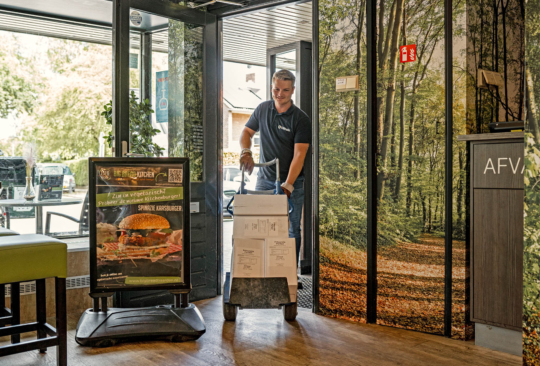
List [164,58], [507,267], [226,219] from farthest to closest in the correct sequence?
[226,219] > [164,58] > [507,267]

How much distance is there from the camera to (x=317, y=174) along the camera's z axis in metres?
3.50

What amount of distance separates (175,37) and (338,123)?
1524 mm

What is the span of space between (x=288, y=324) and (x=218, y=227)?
115 cm

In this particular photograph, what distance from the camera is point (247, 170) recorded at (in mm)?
3588

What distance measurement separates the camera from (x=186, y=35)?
3.85 meters

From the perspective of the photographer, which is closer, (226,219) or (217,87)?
(217,87)

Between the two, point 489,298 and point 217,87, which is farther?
point 217,87

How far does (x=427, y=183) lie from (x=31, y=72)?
5236 millimetres

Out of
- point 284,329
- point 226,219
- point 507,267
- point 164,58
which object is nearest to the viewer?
point 507,267

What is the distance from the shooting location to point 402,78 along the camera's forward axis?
10.2ft

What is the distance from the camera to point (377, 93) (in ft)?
10.6

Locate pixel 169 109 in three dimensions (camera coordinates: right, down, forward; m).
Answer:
(-0.82, -0.59, 3.76)

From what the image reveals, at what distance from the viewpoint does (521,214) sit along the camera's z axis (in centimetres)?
260

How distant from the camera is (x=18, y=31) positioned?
201 inches

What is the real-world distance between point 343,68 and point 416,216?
117 centimetres

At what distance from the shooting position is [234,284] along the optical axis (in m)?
3.08

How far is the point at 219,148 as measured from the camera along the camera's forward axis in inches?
160

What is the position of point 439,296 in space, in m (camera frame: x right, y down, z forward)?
(1.08, 0.72, 2.97)

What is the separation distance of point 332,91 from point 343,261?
1.24 meters

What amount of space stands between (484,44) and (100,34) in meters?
4.11

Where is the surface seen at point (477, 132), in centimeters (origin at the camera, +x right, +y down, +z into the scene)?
(132, -32, 294)

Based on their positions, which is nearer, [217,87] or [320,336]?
[320,336]
